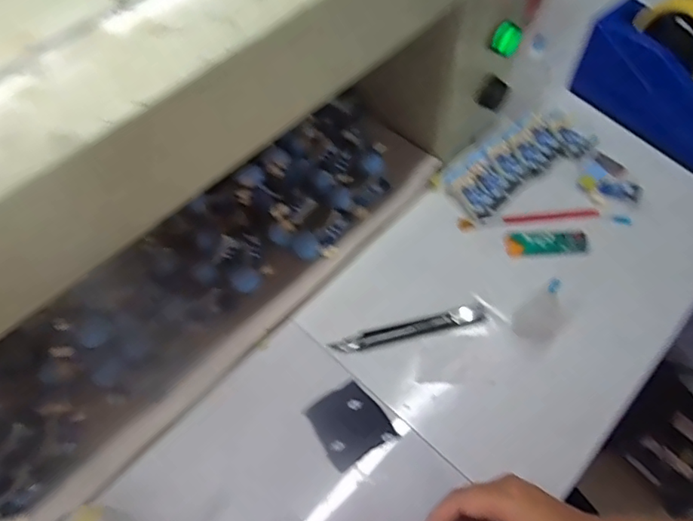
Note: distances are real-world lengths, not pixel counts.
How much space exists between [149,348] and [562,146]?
0.46m

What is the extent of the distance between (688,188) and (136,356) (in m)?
0.58

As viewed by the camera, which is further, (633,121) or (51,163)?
(633,121)

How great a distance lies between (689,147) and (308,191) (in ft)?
1.35

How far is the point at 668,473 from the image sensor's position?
1.00 meters

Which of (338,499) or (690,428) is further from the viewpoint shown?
(690,428)

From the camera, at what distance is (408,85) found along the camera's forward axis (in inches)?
21.55

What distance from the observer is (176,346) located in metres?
0.49

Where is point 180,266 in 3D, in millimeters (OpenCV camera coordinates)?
(-151, 5, 506)

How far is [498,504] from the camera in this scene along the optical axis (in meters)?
0.35

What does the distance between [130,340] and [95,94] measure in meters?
0.26

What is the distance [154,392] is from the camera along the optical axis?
0.47 metres

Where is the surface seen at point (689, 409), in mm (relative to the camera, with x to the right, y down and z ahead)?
(540, 235, 833)

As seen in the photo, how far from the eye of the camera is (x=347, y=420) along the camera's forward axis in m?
0.46

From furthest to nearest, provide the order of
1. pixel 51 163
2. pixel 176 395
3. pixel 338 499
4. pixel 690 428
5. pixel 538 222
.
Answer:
pixel 690 428, pixel 538 222, pixel 176 395, pixel 338 499, pixel 51 163

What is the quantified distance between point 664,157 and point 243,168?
1.520 ft

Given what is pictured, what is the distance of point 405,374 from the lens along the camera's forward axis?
47.7 cm

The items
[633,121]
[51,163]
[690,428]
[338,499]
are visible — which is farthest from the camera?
[690,428]

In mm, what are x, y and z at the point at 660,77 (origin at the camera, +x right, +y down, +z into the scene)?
(332, -193, 558)

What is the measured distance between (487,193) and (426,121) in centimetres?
9.8

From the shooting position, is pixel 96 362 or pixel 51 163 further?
pixel 96 362

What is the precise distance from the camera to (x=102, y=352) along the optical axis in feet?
1.54

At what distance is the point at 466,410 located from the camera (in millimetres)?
466
